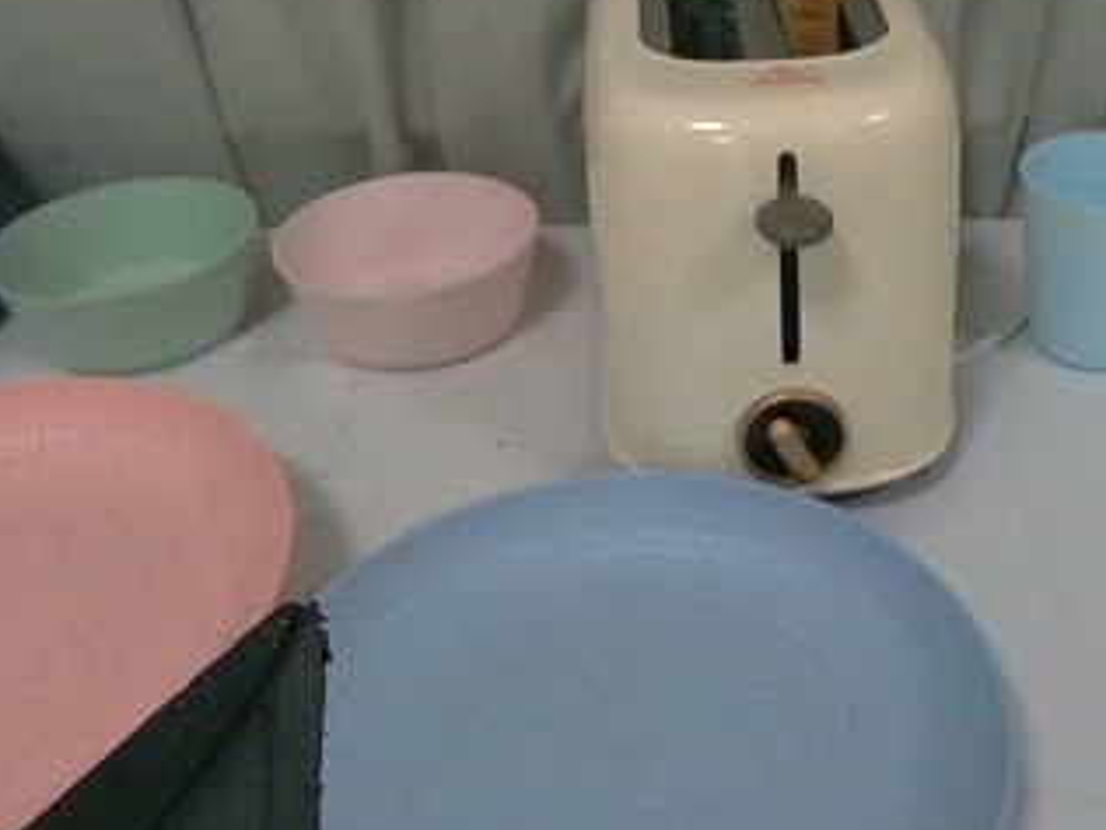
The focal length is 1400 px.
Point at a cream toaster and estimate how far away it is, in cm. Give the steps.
Pixel: (771, 187)
Opposite edges: (593, 211), (957, 211)
Size in the image = 957 - 593 = 364 px
Real size ≈ 12.4 cm
Depth = focal length × real size / size in the image = 1400 × 12.4 / 364 = 47.7 cm
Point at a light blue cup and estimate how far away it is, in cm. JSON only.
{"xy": [1097, 229], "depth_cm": 55.9}
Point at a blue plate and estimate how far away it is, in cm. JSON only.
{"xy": [670, 740], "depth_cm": 42.3}
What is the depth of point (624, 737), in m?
0.425
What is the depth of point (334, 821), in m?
0.399
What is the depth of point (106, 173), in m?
0.693
